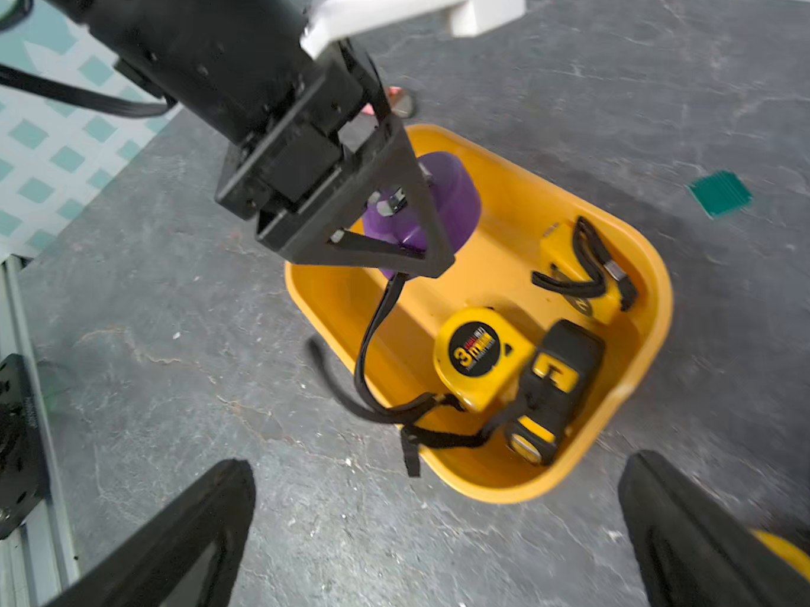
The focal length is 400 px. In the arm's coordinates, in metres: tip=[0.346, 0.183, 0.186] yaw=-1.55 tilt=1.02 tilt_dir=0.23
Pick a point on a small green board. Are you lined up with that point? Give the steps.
Small green board: pixel (719, 191)
Going straight down, the gripper lands at: (512, 500)
Gap right in the picture ≈ 0.153 m
Gap up in the picture ≈ 0.180 m
Picture right, in the arm's axes = (cos(yaw), sin(yaw)) = (cos(-1.55), sin(-1.55)) = (0.021, -1.000)
Picture up, in the arm's axes = (-sin(yaw), cos(yaw)) = (1.000, 0.021)
Move = gap right × picture right + gap up × picture up = 0.153 × (0.021, -1.000) + 0.180 × (1.000, 0.021) = (0.183, -0.149) m
New position = tip + move = (0.346, 0.183) + (0.183, -0.149) = (0.529, 0.034) m
Distance to move = √(0.183² + (-0.149)²) = 0.236 m
Lined up (within 0.02 m)? 0.236 ≥ 0.02, so no
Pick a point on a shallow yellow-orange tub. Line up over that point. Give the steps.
Shallow yellow-orange tub: pixel (502, 285)
Going straight down, the gripper lands at: (512, 500)
Gap right in the picture ≈ -0.006 m
Gap up in the picture ≈ 0.137 m
Picture right, in the arm's axes = (cos(yaw), sin(yaw)) = (cos(-1.55), sin(-1.55)) = (0.021, -1.000)
Picture up, in the arm's axes = (-sin(yaw), cos(yaw)) = (1.000, 0.021)
Move = gap right × picture right + gap up × picture up = -0.006 × (0.021, -1.000) + 0.137 × (1.000, 0.021) = (0.137, 0.009) m
New position = tip + move = (0.346, 0.183) + (0.137, 0.009) = (0.483, 0.192) m
Distance to move = √(0.137² + 0.009²) = 0.137 m
Already lined up (within 0.02 m)? 0.137 ≥ 0.02, so no
